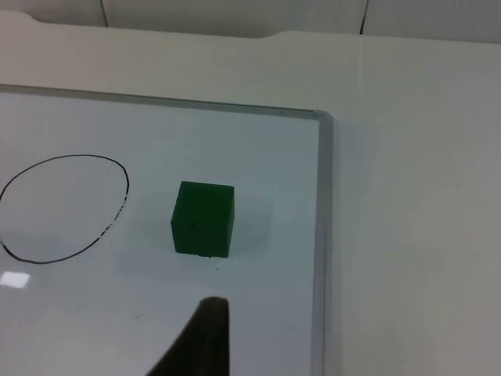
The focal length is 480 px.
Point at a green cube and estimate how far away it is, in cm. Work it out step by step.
Location: (204, 211)
Edges: (198, 255), (206, 183)
Size in the image = √((206 − 198)² + (255 − 183)²) = 72 px
Actual size ≈ 6.7 cm
Depth = focal length × actual size ÷ size in the image = 480 × 6.7 ÷ 72 = 44.7 cm
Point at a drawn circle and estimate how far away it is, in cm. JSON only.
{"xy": [34, 201], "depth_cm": 48.6}
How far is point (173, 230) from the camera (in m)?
0.419
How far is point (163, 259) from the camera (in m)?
0.442
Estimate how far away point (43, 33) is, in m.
0.703
